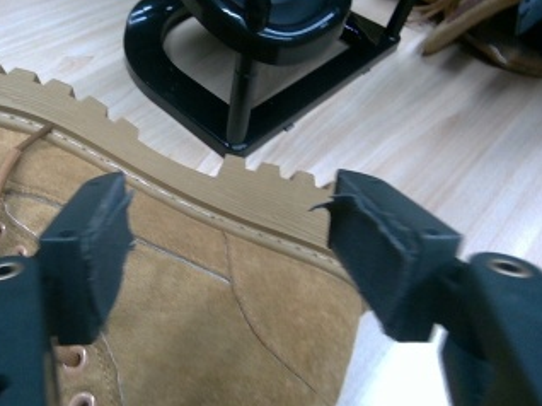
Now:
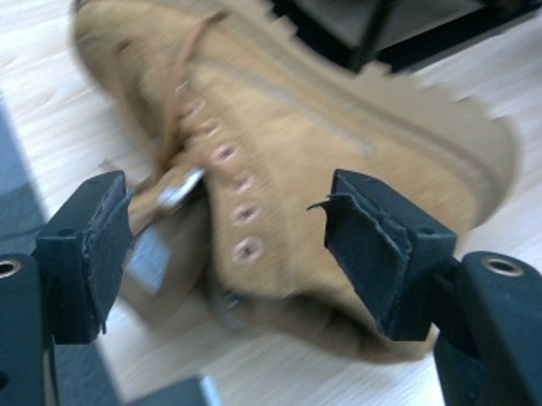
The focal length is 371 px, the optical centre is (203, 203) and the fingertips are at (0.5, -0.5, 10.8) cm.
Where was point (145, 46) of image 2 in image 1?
out of view
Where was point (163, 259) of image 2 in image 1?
out of view
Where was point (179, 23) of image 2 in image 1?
out of view
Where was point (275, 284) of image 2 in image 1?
out of view
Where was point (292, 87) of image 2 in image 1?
[136, 210]
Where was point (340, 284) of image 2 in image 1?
out of view
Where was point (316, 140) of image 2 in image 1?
[168, 278]
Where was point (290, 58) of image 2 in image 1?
[132, 171]
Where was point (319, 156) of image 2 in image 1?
[173, 300]
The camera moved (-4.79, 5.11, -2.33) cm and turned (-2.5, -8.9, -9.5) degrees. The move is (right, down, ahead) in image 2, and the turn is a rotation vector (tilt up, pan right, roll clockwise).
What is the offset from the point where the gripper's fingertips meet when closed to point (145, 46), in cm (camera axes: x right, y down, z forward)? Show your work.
In image 1: out of view, so can't triangulate
Depth ~ 19.9 cm
Right of the camera = (x - centre x) * depth / focal length = (145 - 203) * 19.9 / 371 = -3.1 cm
Down from the camera = (y - centre y) * depth / focal length = (46 - 203) * 19.9 / 371 = -8.4 cm
From the fingertips = (right, down, depth) - fingertips = (-3.1, -8.4, 19.9) - (0.5, -0.5, 10.8) = (-3.6, -7.9, 9.1) cm
Between the fingers? no
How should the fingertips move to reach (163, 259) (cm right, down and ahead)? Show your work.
In image 1: out of view, so can't triangulate
Depth ~ 18.8 cm
Right of the camera = (x - centre x) * depth / focal length = (163 - 203) * 18.8 / 371 = -2.0 cm
Down from the camera = (y - centre y) * depth / focal length = (259 - 203) * 18.8 / 371 = 2.8 cm
From the fingertips = (right, down, depth) - fingertips = (-2.0, 2.8, 18.8) - (0.5, -0.5, 10.8) = (-2.5, 3.3, 8.0) cm
Between the fingers? no
